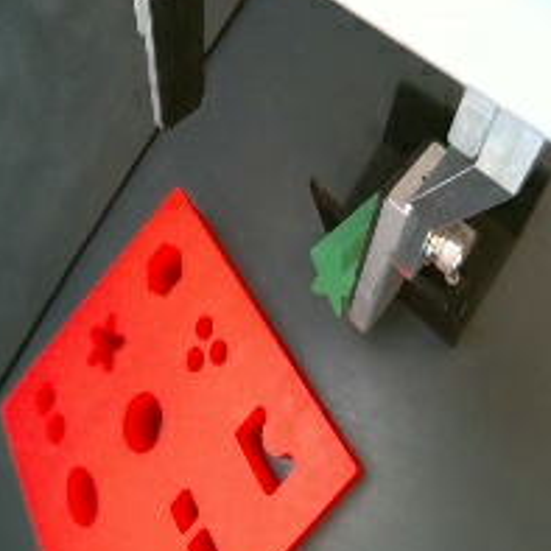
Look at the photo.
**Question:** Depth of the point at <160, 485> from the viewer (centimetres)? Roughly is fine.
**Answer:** Around 32 centimetres.

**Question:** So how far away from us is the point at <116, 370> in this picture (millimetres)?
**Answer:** Around 356 millimetres.

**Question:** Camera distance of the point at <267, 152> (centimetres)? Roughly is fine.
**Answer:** Around 42 centimetres.

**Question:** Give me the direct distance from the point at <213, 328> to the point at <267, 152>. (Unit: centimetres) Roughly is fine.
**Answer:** Around 15 centimetres.

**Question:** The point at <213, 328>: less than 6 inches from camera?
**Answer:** No.

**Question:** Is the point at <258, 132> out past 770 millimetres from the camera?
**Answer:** No.

